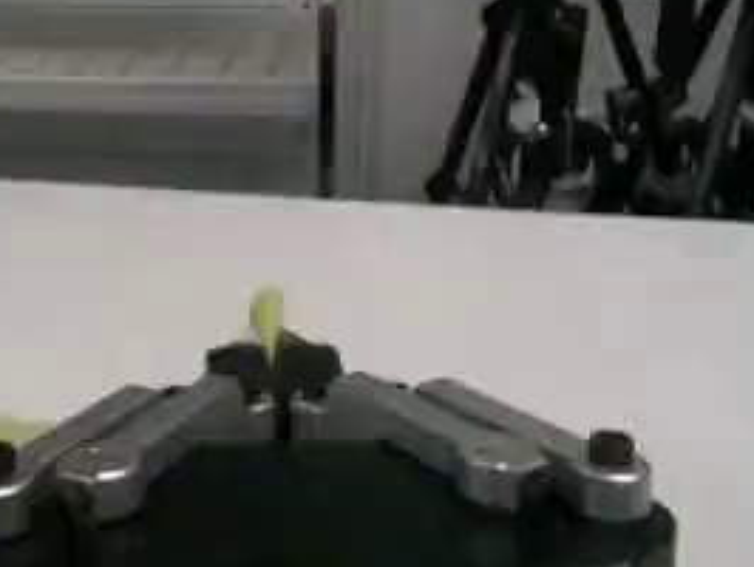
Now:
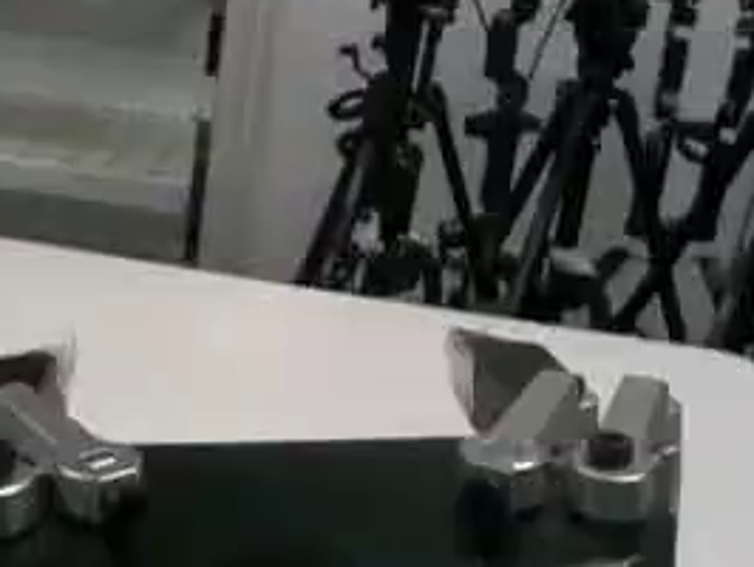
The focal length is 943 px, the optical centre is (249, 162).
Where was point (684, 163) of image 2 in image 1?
out of view
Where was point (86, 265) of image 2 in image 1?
[222, 211]
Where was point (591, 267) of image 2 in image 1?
out of view
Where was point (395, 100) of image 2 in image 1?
out of view
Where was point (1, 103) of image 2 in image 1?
[97, 16]
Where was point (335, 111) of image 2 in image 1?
out of view
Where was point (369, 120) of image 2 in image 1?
out of view
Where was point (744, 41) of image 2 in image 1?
out of view
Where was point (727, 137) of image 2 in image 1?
out of view
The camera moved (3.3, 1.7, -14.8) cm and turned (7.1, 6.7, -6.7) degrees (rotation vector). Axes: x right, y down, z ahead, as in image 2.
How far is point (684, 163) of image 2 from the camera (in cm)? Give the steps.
In image 1: out of view, so can't triangulate
Estimated depth ~ 147.7 cm
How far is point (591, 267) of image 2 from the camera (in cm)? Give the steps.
In image 1: out of view, so can't triangulate
Estimated depth ~ 137.3 cm
